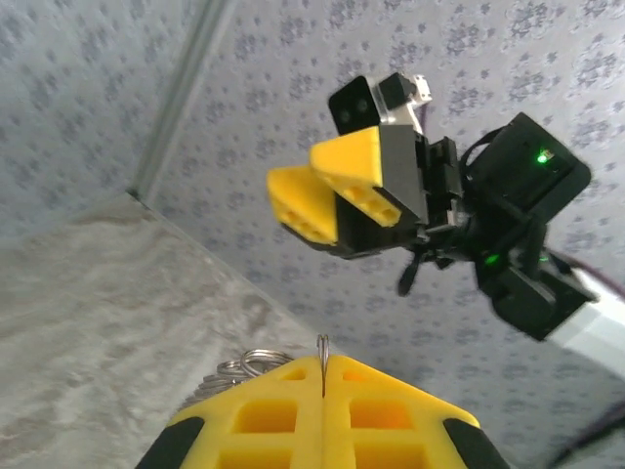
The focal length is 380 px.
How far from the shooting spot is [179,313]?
0.621 meters

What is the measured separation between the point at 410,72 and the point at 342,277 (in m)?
0.394

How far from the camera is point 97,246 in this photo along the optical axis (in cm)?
62.8

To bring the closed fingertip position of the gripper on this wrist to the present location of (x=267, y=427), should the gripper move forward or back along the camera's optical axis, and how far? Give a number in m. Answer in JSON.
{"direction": "back", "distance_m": 0.020}

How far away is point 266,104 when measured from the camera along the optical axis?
26.72 inches

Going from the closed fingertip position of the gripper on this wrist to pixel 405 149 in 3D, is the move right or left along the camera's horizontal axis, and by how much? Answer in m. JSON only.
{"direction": "right", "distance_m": 0.050}

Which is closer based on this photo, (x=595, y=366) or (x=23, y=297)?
(x=23, y=297)

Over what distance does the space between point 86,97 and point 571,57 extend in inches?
26.84

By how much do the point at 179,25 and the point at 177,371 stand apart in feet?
1.758

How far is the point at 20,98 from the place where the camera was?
1.471ft

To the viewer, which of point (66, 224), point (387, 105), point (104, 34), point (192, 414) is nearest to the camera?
point (192, 414)

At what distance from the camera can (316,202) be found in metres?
0.254

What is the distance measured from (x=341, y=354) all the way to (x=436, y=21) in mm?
641

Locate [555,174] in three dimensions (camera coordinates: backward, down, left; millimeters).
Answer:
(-270, -43, -169)

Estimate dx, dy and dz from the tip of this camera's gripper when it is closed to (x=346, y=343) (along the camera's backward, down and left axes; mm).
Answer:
(-736, 199, -61)

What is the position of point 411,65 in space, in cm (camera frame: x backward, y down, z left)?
(-58.9, -26.1, -14.6)

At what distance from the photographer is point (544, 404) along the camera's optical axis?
0.747 meters

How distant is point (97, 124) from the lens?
0.593 meters

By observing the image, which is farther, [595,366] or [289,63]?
[595,366]

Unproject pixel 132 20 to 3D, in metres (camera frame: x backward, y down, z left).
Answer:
(-0.519, -0.294, 0.253)

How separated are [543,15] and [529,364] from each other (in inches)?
23.34

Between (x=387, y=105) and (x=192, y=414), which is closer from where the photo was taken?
(x=192, y=414)

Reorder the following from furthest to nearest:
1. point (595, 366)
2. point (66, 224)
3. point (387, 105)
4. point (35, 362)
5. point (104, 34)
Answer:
point (595, 366) > point (66, 224) > point (104, 34) > point (35, 362) > point (387, 105)

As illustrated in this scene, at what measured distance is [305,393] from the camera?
0.072 m

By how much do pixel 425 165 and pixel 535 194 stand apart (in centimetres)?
9.9

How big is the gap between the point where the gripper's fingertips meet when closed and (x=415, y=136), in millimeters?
182

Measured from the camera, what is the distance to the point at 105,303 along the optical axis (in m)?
0.562
